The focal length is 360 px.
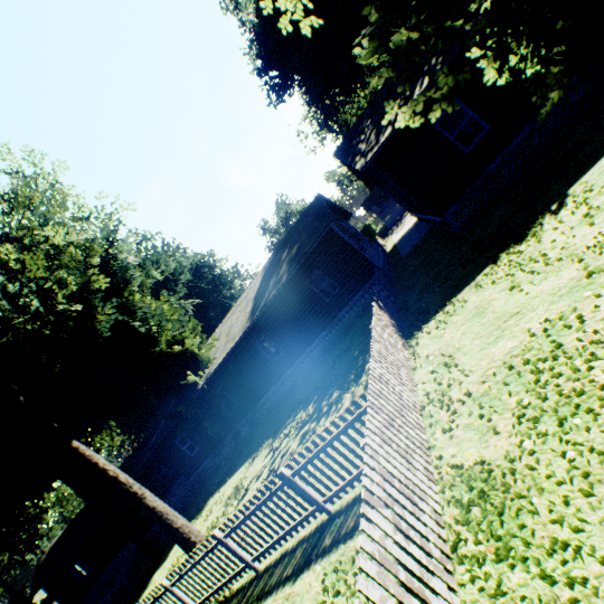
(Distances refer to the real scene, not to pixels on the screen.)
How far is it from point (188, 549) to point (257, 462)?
416cm

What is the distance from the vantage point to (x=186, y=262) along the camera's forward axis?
38.3 m

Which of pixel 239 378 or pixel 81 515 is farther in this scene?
pixel 81 515

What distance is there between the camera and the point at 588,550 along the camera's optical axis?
9.53 feet

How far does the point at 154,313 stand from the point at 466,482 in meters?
22.6

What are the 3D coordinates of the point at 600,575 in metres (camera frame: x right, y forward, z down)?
(2.28, 2.75, 2.11)

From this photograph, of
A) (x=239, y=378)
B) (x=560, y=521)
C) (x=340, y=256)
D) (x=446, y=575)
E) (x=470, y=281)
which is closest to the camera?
(x=560, y=521)

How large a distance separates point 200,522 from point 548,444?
1691cm

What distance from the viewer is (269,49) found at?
98.0 ft

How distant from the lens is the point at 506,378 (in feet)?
18.1

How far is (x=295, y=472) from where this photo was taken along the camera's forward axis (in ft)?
22.2

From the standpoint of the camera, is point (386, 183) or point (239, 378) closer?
point (386, 183)

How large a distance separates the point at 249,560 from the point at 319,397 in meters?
7.53

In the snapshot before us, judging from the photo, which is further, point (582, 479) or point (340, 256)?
point (340, 256)

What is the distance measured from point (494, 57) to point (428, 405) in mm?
5953

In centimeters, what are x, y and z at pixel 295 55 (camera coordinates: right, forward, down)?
(-57, 2864, -1881)

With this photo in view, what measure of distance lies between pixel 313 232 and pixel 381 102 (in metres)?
6.36

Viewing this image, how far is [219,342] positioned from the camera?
2356 cm

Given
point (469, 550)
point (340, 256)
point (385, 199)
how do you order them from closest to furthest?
point (469, 550)
point (340, 256)
point (385, 199)

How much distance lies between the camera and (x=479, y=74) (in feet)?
42.0

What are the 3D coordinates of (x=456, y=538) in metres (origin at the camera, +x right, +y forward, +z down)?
(1.74, 3.99, 2.68)

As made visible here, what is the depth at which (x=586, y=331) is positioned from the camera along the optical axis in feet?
16.0

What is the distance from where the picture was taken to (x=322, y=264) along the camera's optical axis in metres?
19.4
